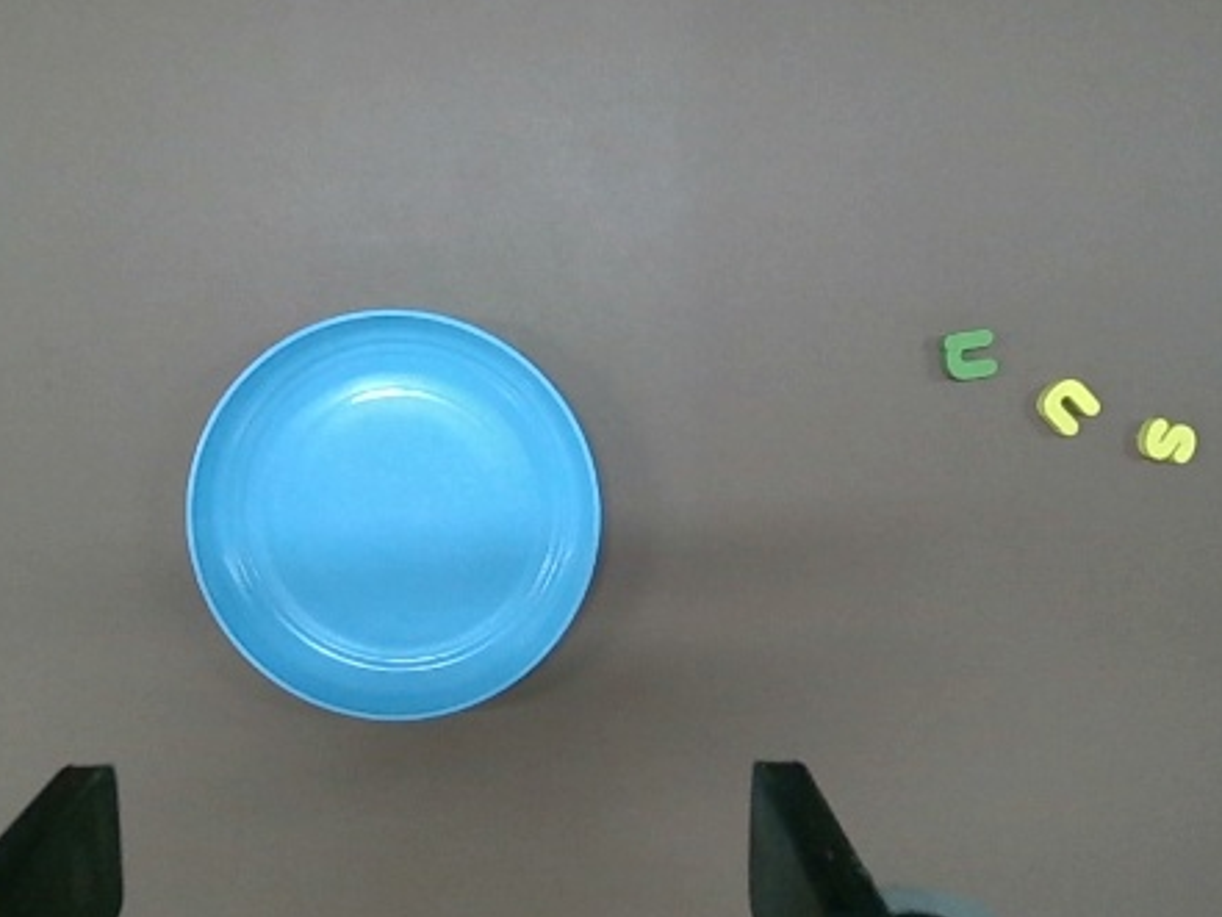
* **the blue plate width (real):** 7.8 inches.
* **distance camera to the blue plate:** 20.8 inches.
